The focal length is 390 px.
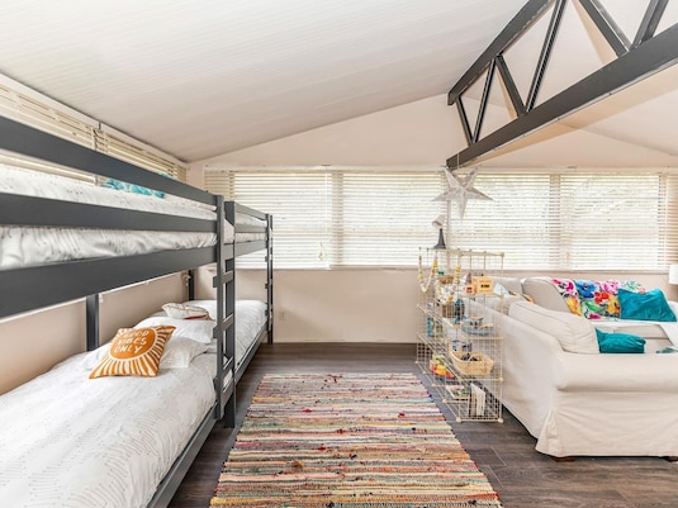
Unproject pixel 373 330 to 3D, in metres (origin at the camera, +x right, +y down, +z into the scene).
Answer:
(0.41, 0.94, 4.90)

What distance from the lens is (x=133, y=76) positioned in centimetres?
223

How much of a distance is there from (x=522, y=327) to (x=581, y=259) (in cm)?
277

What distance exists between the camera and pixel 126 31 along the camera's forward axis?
1.79m

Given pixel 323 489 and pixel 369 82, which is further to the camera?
pixel 369 82

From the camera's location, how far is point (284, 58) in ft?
8.50

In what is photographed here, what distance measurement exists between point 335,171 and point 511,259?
7.90 feet

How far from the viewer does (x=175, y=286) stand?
14.4 feet

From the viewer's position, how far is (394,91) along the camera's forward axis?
4.13 m

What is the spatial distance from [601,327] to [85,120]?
4.79m

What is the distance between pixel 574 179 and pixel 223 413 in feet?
15.7

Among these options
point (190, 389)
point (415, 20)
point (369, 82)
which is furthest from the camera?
point (369, 82)

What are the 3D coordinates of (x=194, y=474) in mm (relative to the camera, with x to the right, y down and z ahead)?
(-806, 1226, 2138)

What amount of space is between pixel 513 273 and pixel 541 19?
9.43ft

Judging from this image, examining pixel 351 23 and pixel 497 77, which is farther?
pixel 497 77

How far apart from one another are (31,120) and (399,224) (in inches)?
147

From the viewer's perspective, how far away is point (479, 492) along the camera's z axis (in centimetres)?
209

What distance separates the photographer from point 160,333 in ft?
7.79

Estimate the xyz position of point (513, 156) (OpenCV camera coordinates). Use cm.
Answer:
(212, -119, 491)

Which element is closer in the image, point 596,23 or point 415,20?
point 596,23

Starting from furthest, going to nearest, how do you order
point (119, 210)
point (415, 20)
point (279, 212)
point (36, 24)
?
point (279, 212)
point (415, 20)
point (36, 24)
point (119, 210)

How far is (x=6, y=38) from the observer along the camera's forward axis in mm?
1653

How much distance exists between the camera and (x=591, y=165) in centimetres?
497
